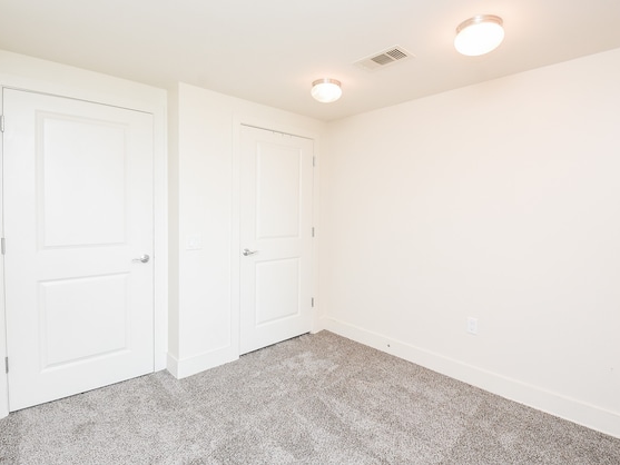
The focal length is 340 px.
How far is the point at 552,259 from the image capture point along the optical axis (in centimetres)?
224

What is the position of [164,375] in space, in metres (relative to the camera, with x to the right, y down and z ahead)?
(-1.16, 1.13, 2.71)

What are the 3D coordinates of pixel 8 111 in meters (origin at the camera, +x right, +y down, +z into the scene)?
(-1.87, -0.75, 2.11)

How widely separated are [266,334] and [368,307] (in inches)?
40.6

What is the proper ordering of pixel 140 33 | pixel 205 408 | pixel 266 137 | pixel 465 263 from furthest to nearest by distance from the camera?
pixel 266 137 > pixel 465 263 > pixel 205 408 > pixel 140 33

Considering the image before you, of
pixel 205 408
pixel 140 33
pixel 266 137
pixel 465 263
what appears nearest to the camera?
pixel 140 33

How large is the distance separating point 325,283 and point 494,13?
2.77 meters

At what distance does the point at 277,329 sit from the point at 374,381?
3.63 feet

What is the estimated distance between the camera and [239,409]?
2252 mm

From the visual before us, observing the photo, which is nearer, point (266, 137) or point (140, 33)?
point (140, 33)

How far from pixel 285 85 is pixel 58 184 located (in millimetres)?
1730

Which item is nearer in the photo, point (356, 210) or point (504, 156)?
point (504, 156)

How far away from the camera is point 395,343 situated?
313 cm

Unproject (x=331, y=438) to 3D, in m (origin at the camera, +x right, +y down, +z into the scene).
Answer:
(0.12, 1.20, 1.98)

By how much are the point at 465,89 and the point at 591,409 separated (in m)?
2.30

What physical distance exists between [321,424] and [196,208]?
5.87 feet

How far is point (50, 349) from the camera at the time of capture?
2303 millimetres

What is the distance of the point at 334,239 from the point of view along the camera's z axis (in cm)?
367

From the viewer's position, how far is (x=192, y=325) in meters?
2.73

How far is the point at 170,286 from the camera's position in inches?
109

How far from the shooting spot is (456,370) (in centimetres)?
271

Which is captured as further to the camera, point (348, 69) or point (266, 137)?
point (266, 137)

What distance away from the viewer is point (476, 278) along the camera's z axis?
102 inches
